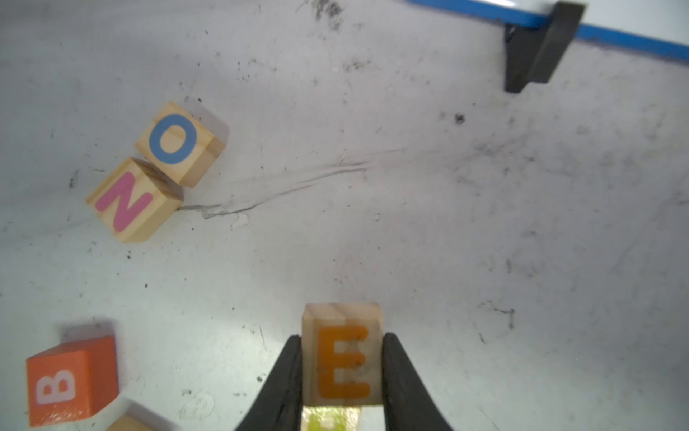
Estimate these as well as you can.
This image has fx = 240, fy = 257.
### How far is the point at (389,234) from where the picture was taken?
136 mm or so.

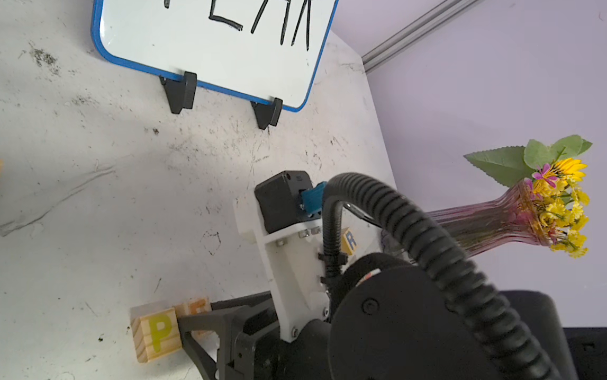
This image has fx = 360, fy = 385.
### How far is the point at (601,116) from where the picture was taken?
739 mm or so.

